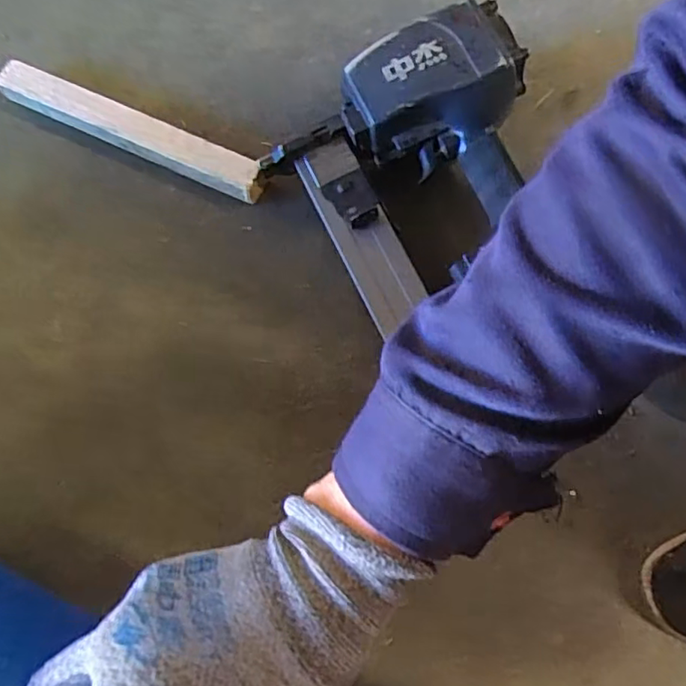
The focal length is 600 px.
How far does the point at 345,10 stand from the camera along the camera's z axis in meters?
0.67

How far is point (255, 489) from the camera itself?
50.7 cm

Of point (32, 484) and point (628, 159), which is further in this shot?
point (32, 484)

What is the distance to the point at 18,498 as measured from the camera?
1.668 feet

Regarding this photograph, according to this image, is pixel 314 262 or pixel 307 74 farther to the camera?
pixel 307 74

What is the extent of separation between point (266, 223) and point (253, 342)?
12.3 cm

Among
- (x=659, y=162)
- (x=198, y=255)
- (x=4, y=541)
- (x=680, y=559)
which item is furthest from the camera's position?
(x=198, y=255)

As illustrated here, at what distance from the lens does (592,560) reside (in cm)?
48.9

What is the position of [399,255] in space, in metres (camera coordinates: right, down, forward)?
(0.050, -0.078, 0.530)

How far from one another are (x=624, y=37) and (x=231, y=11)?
1.393ft

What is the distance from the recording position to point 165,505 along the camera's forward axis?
0.50m

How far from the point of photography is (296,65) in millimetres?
645

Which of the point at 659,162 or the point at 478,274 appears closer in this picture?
the point at 659,162

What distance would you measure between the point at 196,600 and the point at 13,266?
47.6 centimetres

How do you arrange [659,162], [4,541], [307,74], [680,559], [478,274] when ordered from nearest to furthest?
[659,162] < [478,274] < [680,559] < [4,541] < [307,74]

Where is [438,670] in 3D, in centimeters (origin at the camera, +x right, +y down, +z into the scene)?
(7.4, 25.3, 46.1)

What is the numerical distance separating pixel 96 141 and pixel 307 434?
37.2cm

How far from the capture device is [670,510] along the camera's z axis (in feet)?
1.63

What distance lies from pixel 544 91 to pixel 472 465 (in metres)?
0.51

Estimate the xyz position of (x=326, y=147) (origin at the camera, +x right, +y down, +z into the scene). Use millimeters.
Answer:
(-15, -184, 565)

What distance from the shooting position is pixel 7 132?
0.63 meters

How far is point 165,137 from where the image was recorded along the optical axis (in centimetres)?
59.1

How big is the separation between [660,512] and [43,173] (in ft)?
2.16
